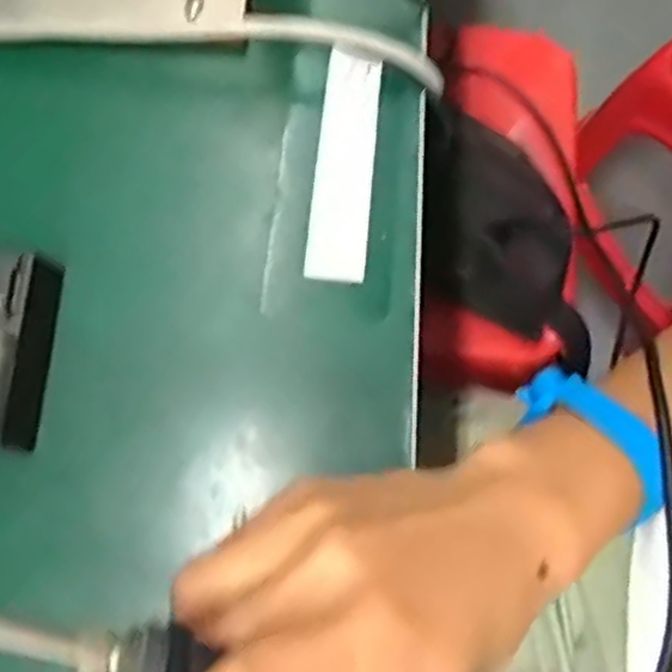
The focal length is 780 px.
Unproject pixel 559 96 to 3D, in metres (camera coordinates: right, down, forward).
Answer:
(0.191, -0.207, 0.647)

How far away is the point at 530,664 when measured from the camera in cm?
51.0

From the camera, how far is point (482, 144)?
599mm

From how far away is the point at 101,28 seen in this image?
1.089 feet

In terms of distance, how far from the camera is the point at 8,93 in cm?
37.9

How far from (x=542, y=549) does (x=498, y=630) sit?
3.2 centimetres

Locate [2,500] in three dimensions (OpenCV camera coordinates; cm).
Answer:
(-13.1, 6.0, 32.6)

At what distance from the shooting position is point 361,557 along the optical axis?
0.26 meters

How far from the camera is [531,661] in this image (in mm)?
510

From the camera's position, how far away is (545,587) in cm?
29.4

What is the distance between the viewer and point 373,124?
1.143 feet

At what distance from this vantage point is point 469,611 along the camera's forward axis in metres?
0.27

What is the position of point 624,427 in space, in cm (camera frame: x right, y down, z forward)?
(11.3, 3.2, 32.6)
